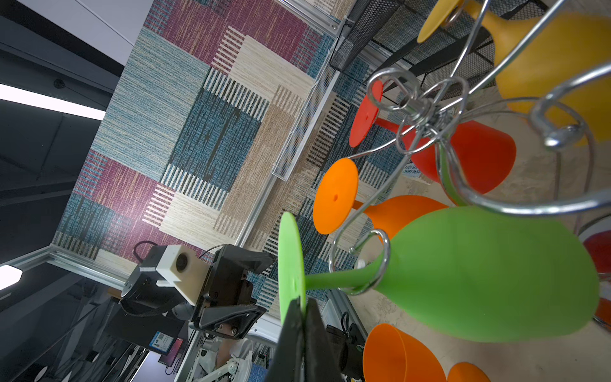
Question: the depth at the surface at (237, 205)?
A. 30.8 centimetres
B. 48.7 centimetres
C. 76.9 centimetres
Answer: C. 76.9 centimetres

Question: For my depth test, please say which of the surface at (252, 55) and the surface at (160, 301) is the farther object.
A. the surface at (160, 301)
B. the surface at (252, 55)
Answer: B. the surface at (252, 55)

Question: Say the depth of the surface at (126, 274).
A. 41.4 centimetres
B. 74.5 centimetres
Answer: B. 74.5 centimetres

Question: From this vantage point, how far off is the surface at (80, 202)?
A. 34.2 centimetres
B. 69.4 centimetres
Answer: B. 69.4 centimetres

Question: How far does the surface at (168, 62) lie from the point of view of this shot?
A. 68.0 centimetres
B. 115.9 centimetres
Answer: A. 68.0 centimetres

